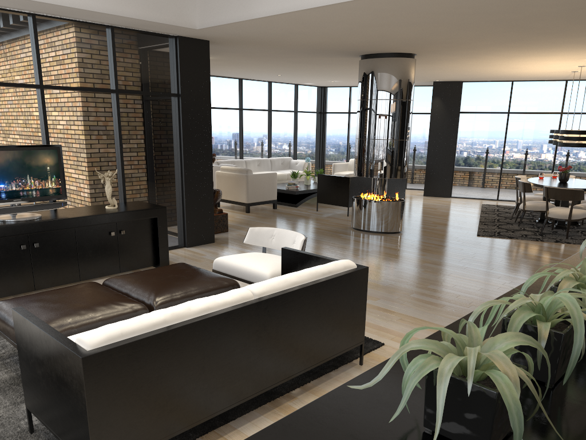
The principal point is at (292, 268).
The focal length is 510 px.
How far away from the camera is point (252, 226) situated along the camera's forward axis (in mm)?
8691

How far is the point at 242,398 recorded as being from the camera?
9.32ft

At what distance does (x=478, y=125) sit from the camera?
12019 mm

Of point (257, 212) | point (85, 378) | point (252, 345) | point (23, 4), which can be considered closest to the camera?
point (85, 378)

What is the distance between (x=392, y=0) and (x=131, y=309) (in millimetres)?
3402

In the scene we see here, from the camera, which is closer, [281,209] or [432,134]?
[281,209]

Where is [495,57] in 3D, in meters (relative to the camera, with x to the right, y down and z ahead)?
(3.13, -3.26, 7.81)

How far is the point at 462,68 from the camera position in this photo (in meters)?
9.33

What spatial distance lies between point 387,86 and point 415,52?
60cm

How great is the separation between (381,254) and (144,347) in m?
5.04

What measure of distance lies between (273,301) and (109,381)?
3.31 feet

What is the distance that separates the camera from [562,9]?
181 inches

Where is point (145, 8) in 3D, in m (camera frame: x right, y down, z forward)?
(-1.57, -2.77, 5.40)

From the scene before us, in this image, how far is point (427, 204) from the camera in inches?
452

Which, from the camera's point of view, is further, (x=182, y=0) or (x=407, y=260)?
(x=407, y=260)

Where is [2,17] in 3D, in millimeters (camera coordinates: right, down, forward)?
(-2888, -2493, 5024)

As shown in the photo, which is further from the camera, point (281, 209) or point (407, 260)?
point (281, 209)

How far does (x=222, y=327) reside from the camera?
2.62 m

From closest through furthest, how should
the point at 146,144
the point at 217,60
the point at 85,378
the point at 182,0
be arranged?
1. the point at 85,378
2. the point at 182,0
3. the point at 146,144
4. the point at 217,60

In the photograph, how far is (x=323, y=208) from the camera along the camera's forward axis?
10.6 m

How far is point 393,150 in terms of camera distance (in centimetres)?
786

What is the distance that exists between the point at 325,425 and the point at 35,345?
1.91 meters

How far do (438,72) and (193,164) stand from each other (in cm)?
588
